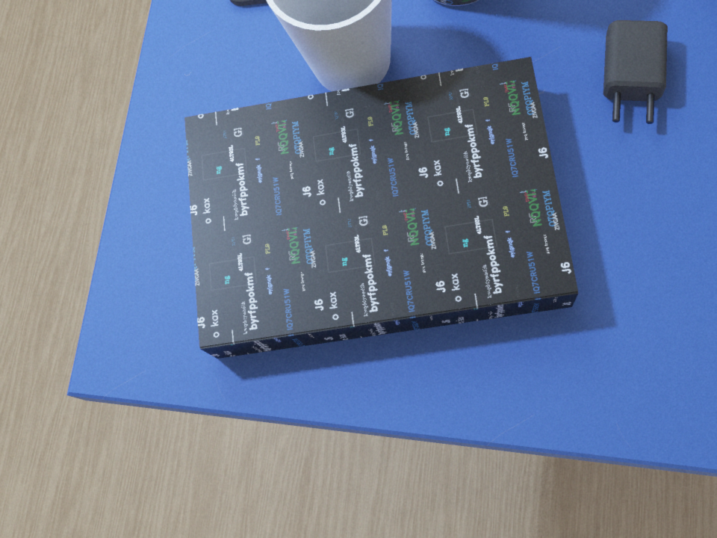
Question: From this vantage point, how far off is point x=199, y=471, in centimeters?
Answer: 128.7 centimeters.

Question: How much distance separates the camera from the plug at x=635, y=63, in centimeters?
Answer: 48.8 centimeters.

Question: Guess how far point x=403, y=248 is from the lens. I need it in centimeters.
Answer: 46.6 centimeters.

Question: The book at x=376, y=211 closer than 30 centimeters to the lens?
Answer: No.

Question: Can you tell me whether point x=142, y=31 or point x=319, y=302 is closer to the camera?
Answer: Point x=319, y=302.

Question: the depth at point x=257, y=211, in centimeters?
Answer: 48.4 centimeters.

